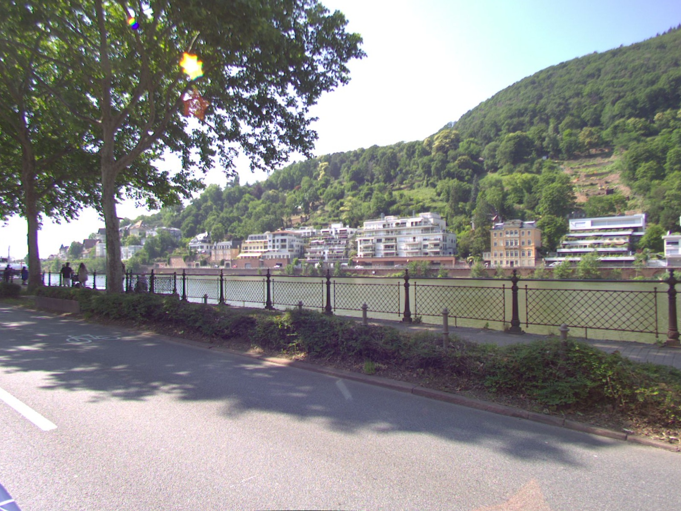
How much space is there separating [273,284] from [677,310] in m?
9.72

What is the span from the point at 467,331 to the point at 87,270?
74.6 feet

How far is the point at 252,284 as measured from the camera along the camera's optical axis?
14.0 metres

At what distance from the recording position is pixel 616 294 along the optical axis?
811 centimetres

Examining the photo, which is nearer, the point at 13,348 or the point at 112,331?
the point at 13,348

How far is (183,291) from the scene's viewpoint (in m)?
16.5

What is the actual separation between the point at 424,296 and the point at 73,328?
8.94m

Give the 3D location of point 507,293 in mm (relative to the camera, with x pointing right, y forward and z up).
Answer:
(3456, 9183, -764)

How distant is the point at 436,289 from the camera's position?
10071mm

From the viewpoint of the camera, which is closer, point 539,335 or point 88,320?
point 539,335

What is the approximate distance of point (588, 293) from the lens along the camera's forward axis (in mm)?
8291

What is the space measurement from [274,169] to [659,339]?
52.3 ft

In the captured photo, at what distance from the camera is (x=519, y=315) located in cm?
899

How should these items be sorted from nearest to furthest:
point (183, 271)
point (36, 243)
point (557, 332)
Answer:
1. point (557, 332)
2. point (183, 271)
3. point (36, 243)

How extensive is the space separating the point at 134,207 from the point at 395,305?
82.0ft

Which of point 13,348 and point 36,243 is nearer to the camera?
point 13,348

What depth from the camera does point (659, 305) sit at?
7.71 metres

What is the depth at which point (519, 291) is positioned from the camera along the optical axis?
8959 millimetres

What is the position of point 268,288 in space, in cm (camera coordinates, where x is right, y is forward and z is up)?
(-232, 1354, -102)

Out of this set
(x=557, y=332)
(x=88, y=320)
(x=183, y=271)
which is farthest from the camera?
(x=183, y=271)

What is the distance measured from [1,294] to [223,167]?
11763 millimetres

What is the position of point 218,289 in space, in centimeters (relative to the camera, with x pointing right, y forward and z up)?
(-450, 1529, -123)

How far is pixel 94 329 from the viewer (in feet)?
33.7
